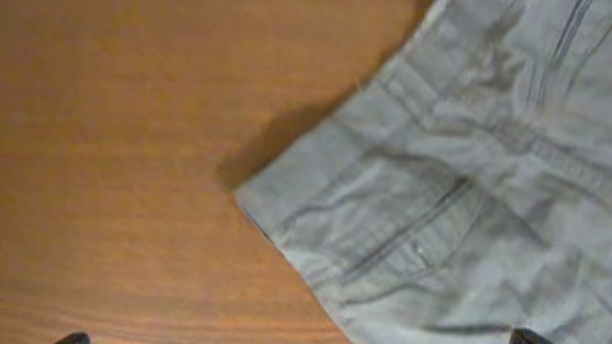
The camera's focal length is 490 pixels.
<question>The surface at [549, 240] is how far from the camera in inches?</question>
<answer>Maybe 13.7 inches.</answer>
<question>what's the real distance the surface at [324, 265] to the surface at [371, 212]
(Unit: inches)</question>
<answer>I get 2.0 inches.</answer>
<question>Estimate the distance that separates the surface at [205, 15] and the surface at [352, 199]. (Unit: inches)</question>
<answer>About 6.8 inches apart.</answer>
<question>Tell me how far into the scene the surface at [168, 252] sits, measured from the camera. (Unit: inches)</question>
<answer>It's about 14.0 inches away.</answer>
<question>Could you estimate how far the surface at [291, 296] is from the camera in inches?</question>
<answer>13.8 inches from the camera.</answer>
<question>Please estimate how far the surface at [549, 240] lies from the surface at [168, 252]. (Unit: inches)</question>
<answer>The distance is about 10.7 inches.</answer>
<question>Tell me the distance from the viewpoint to the surface at [205, 15]. (Unit: inches)</question>
<answer>That's 14.4 inches.</answer>
<question>Range to the surface at [324, 265] in inches?</question>
<answer>The surface at [324, 265] sits about 13.8 inches away.</answer>
